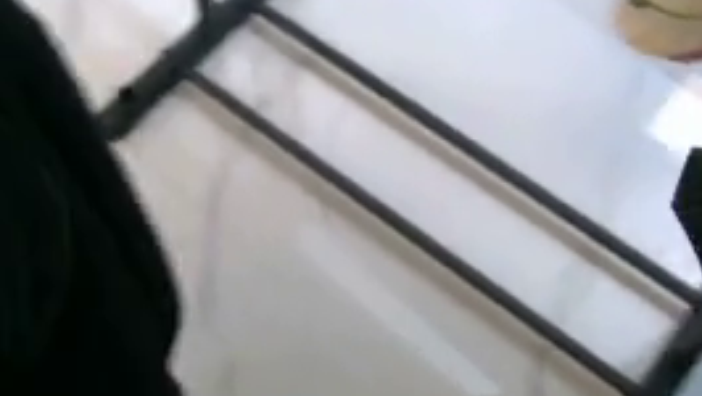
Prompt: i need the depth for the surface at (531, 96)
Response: 45.7 inches

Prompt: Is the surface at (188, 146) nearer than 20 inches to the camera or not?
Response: no

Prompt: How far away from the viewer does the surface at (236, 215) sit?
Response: 41.8 inches

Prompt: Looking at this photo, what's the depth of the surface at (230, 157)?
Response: 43.2 inches

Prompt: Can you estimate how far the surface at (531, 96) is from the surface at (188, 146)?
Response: 18.1 inches

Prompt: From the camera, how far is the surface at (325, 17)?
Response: 47.1 inches

